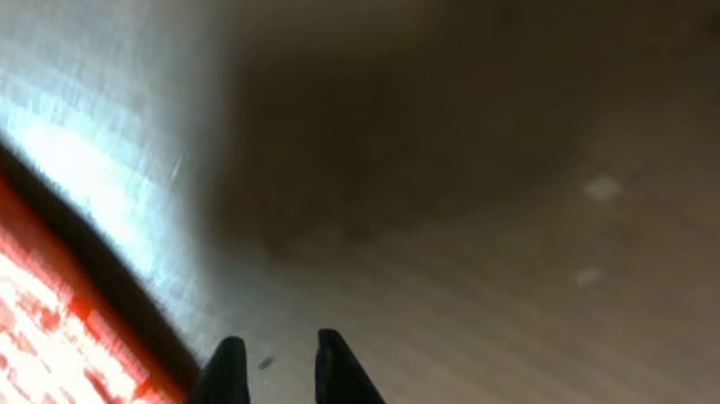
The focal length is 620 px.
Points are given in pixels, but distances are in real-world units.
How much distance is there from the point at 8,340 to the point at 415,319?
0.078 meters

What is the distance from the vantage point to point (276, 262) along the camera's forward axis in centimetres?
11.7

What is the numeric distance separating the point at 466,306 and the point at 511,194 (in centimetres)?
2.4

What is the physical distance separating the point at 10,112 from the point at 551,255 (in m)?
0.104

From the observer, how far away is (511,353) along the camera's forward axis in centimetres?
13.2

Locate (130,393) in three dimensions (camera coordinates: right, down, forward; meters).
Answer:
(-0.045, 0.037, 0.117)

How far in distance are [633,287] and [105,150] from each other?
105mm

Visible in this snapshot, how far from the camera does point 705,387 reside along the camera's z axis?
14.3 centimetres

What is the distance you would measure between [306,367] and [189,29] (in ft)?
0.227

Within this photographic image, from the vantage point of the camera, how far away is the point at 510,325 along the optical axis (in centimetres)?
13.0

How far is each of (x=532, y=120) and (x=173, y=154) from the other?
0.213 ft

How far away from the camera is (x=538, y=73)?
0.114 m

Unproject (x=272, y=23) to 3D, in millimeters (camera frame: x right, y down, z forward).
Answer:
(-15, -30, 102)

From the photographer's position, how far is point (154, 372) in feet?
0.387

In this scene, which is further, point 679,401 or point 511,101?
point 679,401

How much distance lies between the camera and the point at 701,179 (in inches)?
4.97

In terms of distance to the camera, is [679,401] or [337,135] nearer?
[337,135]

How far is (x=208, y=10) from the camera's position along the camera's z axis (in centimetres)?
10.0

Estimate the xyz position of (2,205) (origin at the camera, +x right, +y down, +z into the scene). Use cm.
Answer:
(-6.3, 0.1, 10.1)

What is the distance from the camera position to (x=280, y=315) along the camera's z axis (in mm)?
120
